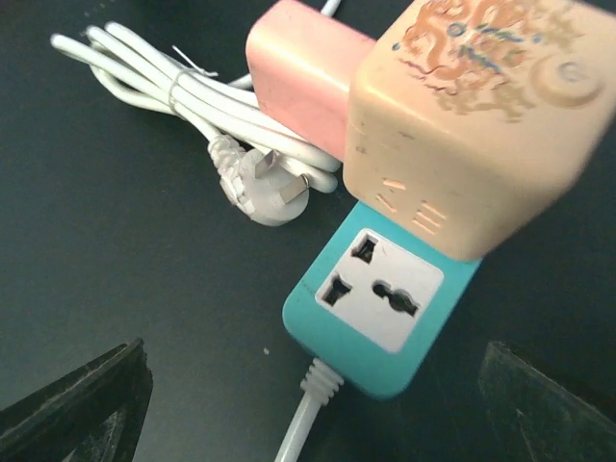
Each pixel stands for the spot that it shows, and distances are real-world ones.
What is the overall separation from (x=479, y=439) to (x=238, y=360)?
3.71 inches

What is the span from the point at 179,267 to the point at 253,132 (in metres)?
0.071

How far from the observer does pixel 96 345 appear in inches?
6.52

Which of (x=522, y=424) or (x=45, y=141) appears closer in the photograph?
(x=522, y=424)

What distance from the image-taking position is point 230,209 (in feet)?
0.602

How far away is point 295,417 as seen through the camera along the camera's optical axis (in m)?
0.140

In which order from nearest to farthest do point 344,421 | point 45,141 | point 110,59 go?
point 344,421 → point 110,59 → point 45,141

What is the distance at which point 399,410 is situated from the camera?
5.48 inches

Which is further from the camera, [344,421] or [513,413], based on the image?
[344,421]

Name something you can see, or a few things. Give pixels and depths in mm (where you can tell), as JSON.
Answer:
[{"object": "peach cube plug", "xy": [462, 125]}, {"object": "teal socket strip", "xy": [386, 297]}, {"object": "pink adapter", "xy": [297, 72]}, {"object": "loose three-pin plug", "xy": [261, 193], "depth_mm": 163}]

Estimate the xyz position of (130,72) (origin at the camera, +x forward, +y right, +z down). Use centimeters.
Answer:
(19.2, -9.1, -8.3)

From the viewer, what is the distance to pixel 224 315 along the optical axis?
0.163 meters

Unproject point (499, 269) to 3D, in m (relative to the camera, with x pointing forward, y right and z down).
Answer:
(0.155, 0.080, 0.015)

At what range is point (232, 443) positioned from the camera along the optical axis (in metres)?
0.142

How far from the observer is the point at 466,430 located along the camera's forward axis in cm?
13.4

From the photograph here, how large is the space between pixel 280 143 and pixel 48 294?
0.440ft

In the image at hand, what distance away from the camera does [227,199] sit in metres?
0.186

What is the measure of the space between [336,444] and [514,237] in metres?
0.111
